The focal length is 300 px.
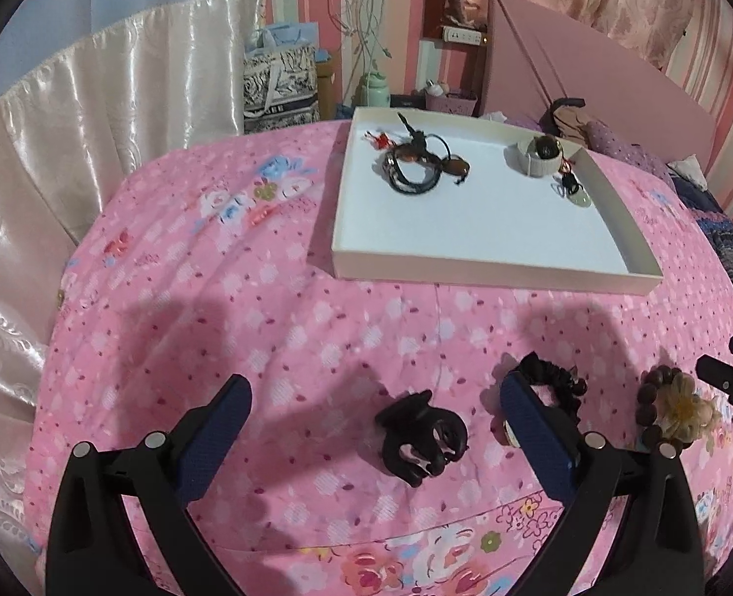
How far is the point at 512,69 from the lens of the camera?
0.786m

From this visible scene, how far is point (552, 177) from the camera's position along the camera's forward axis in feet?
1.044

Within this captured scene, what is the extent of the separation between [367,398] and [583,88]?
143.9 centimetres

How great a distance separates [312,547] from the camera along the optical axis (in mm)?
131

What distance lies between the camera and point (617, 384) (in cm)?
18.1

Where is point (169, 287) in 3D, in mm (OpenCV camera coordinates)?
(-163, -8, 214)

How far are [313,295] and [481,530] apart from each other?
19.9 centimetres

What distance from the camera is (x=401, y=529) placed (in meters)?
0.139

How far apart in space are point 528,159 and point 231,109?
551 millimetres

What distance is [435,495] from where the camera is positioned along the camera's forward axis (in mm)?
151

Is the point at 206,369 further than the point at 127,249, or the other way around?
the point at 127,249

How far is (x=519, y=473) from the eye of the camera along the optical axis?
0.504 feet

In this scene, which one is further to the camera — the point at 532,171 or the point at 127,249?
the point at 532,171

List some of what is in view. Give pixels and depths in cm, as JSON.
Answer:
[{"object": "pink floral bedspread", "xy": [187, 283], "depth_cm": 21.6}]

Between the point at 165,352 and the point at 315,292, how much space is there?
12.1 cm

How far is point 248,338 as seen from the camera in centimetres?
20.1

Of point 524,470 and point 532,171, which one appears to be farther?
point 532,171

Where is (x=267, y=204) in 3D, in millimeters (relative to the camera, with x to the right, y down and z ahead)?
(-92, -86, 263)
